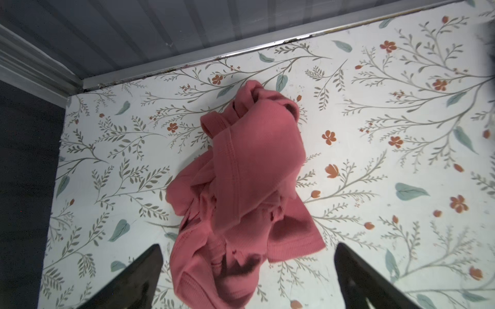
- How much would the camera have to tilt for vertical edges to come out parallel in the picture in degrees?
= 74
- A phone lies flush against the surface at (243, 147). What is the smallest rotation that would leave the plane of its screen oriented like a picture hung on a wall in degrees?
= 78
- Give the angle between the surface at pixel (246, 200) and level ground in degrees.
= 23
